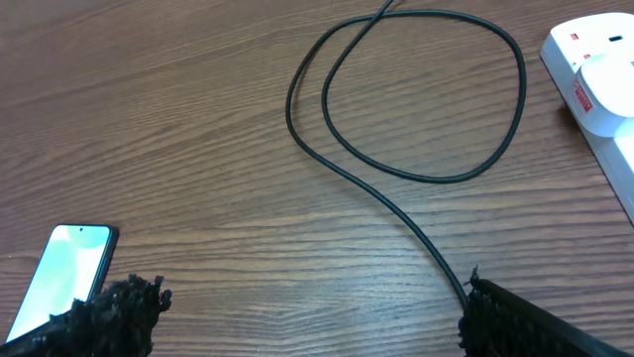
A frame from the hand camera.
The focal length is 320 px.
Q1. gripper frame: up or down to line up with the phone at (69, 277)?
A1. Down.

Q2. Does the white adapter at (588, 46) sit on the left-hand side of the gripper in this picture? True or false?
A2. False.

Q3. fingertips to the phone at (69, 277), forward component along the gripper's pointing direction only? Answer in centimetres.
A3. 15.0 centimetres.

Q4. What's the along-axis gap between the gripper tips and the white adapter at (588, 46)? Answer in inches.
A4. 7.3 inches.

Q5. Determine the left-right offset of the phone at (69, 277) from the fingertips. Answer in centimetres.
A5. Left 22.1 centimetres.

